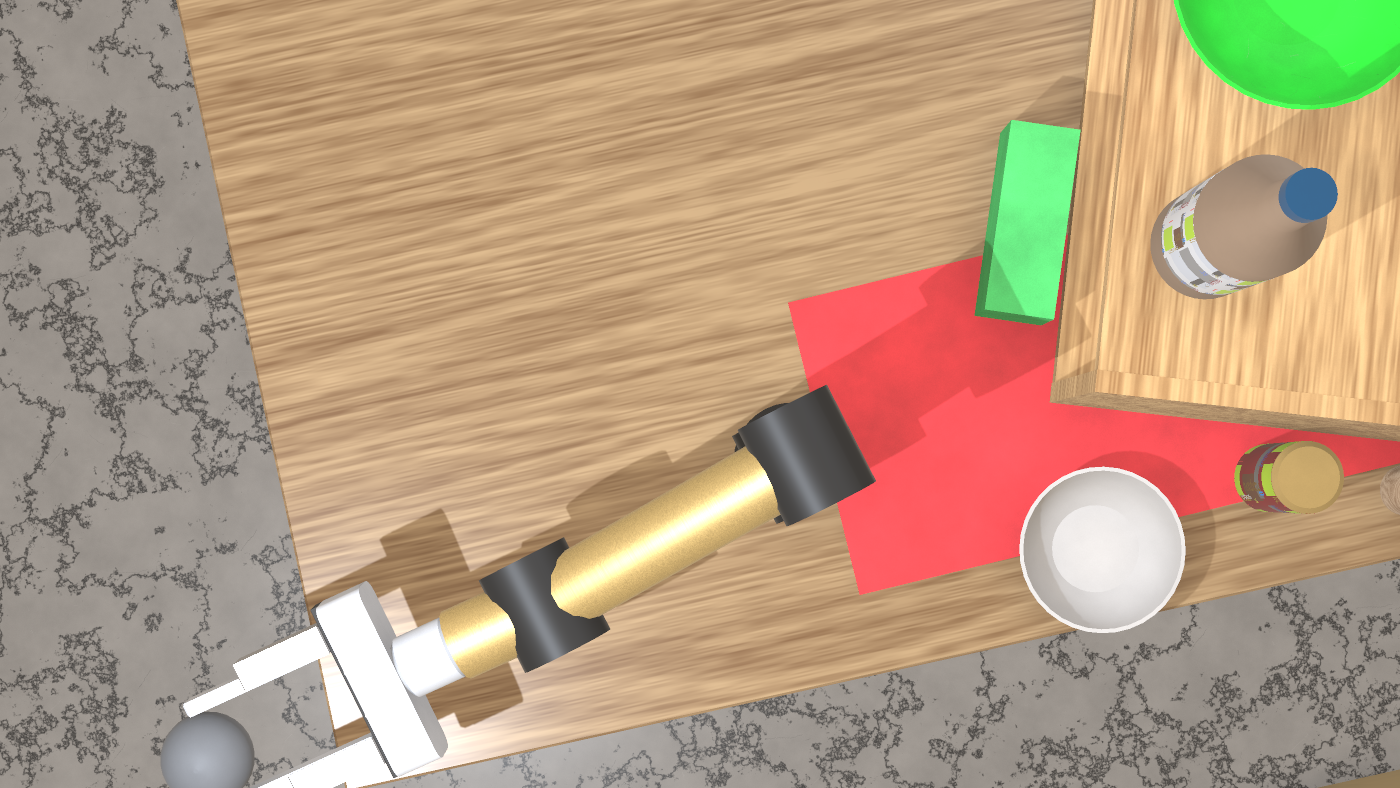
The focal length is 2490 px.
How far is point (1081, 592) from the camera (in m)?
1.932
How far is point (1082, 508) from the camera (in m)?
1.936
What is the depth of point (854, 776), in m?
2.843
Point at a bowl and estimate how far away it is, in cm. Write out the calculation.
Location: (1102, 549)
Edge pixels: (1043, 491), (1161, 608)
Apparent size = sqrt((1161 - 1043)^2 + (608 - 491)^2) = 166 px
Real size: about 12.7 cm
Distance from the camera = focal length * real size / apparent size = 2490 * 12.7 / 166 = 190.5 cm
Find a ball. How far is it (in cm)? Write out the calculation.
Location: (207, 753)
Edge pixels: (161, 750), (253, 750)
Apparent size = 253 - 161 = 92 px
Real size: about 6.4 cm
Distance from the camera = focal length * real size / apparent size = 2490 * 6.4 / 92 = 173.2 cm
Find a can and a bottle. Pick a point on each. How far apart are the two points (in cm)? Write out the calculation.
Can: at (1289, 477), depth: about 180.7 cm
Bottle: at (1242, 226), depth: about 150.5 cm
Offset in the image plane: about 19.0 cm
Depth offset = 180.7 - 150.5 = 30.2 cm
Straight-line distance = sqrt(offset in the image plane^2 + depth offset^2) = sqrt(19.0^2 + 30.2^2) = 35.7 cm
